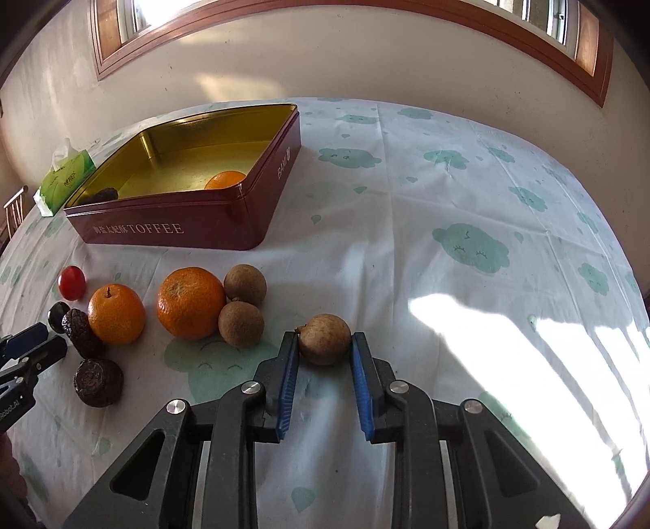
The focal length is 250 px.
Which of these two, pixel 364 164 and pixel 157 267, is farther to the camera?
pixel 364 164

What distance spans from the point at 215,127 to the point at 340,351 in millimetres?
299

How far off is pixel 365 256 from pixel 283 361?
0.311 ft

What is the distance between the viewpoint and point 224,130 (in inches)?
10.08

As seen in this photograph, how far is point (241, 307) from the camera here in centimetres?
11.8

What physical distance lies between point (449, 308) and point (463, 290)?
0.020m

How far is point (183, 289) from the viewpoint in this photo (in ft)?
0.374

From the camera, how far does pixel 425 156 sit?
0.247 metres

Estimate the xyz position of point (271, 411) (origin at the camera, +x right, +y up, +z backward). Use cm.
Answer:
(-1.6, -4.0, -6.6)

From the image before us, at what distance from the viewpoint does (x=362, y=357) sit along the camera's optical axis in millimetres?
93

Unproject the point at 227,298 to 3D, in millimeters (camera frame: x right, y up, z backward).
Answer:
(-54, -12, -133)

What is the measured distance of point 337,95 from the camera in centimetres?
46.7

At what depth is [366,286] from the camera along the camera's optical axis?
149mm

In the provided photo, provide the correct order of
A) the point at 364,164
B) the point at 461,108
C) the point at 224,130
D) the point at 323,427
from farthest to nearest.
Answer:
1. the point at 461,108
2. the point at 224,130
3. the point at 364,164
4. the point at 323,427

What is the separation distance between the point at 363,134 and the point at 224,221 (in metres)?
0.229

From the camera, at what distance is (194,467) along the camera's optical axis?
0.166ft

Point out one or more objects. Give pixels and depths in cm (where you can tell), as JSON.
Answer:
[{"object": "dark fruit", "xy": [99, 194]}, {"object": "brown longan", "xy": [325, 338], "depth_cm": 10.8}, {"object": "red toffee tin", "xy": [183, 227], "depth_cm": 15.3}]

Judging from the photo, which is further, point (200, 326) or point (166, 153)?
point (166, 153)
